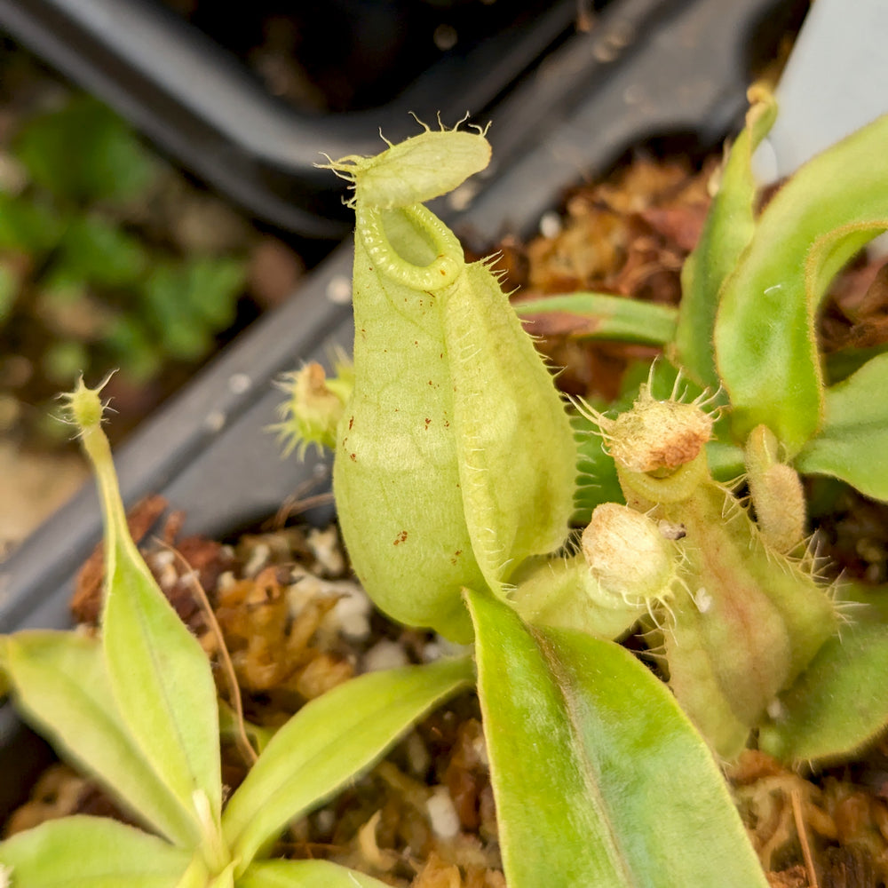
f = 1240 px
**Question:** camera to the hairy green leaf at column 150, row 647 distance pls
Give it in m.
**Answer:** 0.094

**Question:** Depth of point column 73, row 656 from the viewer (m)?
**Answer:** 0.100

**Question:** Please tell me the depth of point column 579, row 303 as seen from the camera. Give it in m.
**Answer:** 0.102

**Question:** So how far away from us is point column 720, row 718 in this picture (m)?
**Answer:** 0.087

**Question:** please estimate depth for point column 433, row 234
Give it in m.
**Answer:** 0.080

